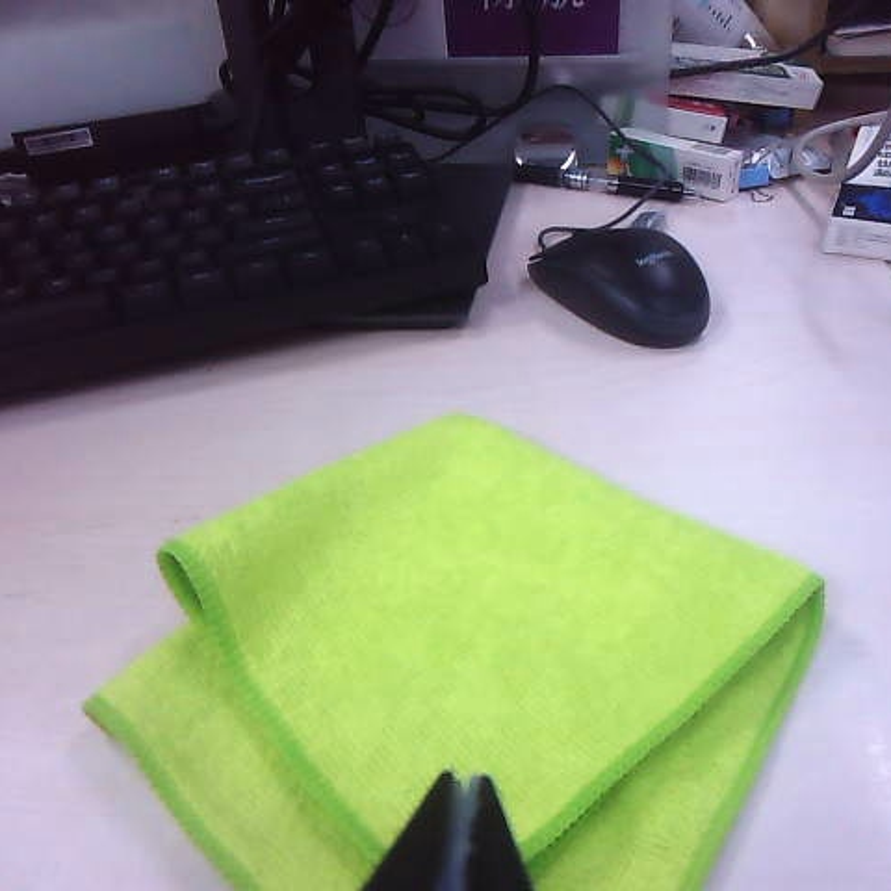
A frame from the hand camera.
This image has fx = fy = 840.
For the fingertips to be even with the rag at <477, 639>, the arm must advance 4.8 in.
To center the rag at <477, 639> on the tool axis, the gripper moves 0.5 in left and 3.5 in down.
